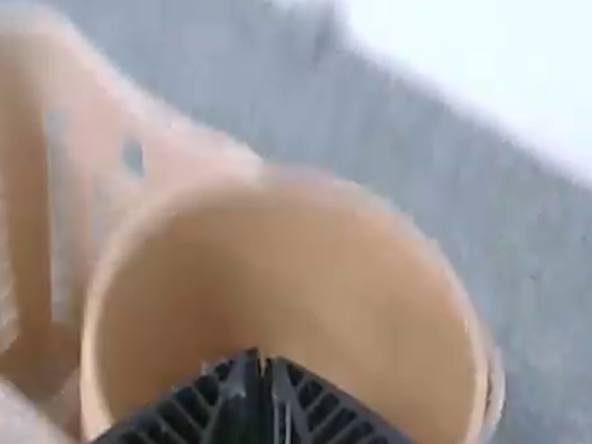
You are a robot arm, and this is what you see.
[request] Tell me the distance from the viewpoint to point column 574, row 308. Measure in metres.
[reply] 0.374 m
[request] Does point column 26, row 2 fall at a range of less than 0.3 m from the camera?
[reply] no
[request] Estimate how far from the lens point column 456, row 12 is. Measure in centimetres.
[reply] 41.4 cm
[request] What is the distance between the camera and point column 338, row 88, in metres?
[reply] 0.432 m
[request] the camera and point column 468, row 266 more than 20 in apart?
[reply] no
